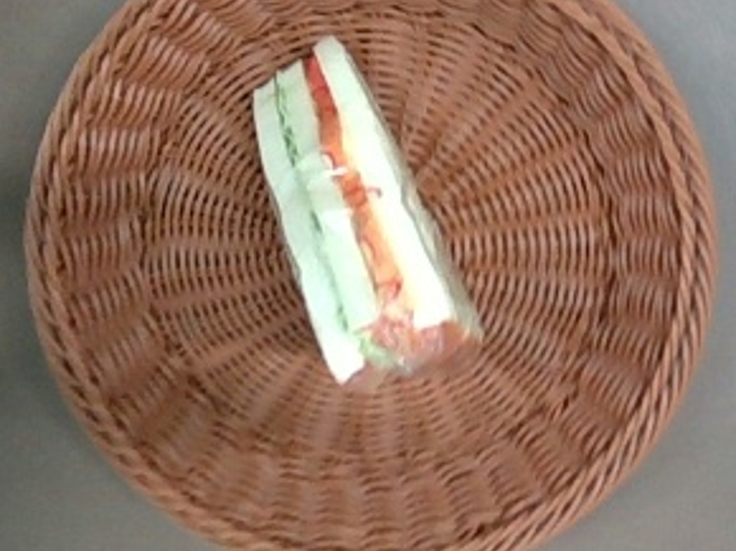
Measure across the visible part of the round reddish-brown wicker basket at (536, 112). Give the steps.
True size ≈ 29.0 cm
Edges: (26, 243), (714, 243)
Size in pixels = 714 - 26 = 688 px
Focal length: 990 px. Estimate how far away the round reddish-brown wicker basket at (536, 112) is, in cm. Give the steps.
Distance = focal length × true size / size in pixels = 990 × 29.0 / 688 = 41.7 cm
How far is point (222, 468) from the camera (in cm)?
45.8
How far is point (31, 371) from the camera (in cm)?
47.7
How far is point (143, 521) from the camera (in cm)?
49.2
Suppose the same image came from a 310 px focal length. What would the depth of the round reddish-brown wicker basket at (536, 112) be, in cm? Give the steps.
Distance = focal length × true size / size in pixels = 310 × 29.0 / 688 = 13.1 cm
